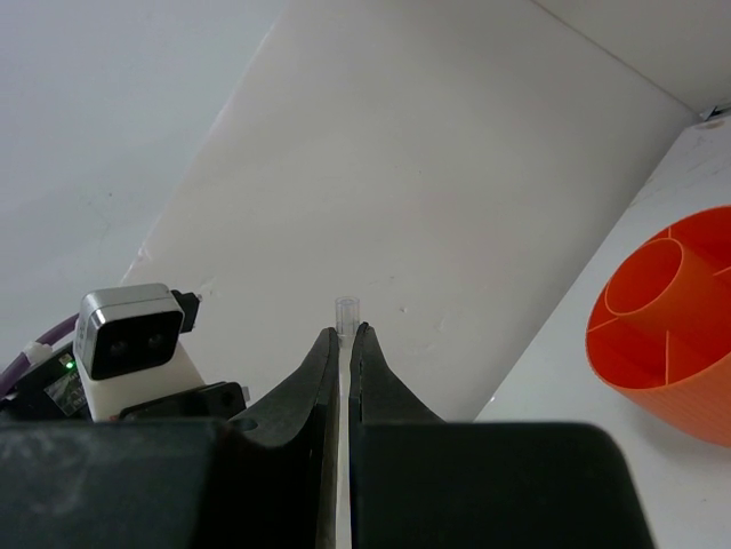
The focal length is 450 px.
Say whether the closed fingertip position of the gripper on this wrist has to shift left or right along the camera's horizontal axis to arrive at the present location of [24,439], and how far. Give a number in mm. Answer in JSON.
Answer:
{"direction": "left", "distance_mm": 20}

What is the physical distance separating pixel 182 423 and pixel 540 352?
622 mm

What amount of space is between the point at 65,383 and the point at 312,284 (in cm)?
42.7

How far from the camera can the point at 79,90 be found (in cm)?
64.7

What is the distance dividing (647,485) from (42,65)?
0.88 metres

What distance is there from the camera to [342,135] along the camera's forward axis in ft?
2.11

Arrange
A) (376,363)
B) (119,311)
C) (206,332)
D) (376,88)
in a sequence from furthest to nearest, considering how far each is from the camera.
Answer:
(206,332)
(376,88)
(119,311)
(376,363)

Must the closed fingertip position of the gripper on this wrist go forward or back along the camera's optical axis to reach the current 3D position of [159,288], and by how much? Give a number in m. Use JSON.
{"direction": "forward", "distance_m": 0.085}

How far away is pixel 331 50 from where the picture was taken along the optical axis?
0.63 meters

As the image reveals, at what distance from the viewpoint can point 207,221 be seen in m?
0.66

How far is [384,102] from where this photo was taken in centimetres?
63.7

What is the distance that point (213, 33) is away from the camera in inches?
25.07

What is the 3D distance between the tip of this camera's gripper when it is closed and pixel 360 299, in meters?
0.52

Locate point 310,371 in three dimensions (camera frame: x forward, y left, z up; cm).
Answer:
(10.3, 1.3, -2.1)

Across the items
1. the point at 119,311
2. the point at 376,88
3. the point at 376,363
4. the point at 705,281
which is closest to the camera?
the point at 376,363

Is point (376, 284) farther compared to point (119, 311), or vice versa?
point (376, 284)

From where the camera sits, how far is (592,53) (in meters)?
0.62

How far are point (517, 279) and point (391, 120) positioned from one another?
29.4 centimetres

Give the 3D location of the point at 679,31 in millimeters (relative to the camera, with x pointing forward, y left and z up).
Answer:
(512, -357, 282)

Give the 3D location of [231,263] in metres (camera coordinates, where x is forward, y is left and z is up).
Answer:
(0.668, 0.202, 0.021)

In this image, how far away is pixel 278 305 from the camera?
67.4 centimetres

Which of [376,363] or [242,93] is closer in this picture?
[376,363]

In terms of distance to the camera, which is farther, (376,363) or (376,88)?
(376,88)

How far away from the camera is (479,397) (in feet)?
2.24

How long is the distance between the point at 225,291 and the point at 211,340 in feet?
0.26

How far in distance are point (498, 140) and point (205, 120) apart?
42.4 centimetres

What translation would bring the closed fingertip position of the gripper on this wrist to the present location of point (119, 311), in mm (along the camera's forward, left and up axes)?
(61, 112, 3)
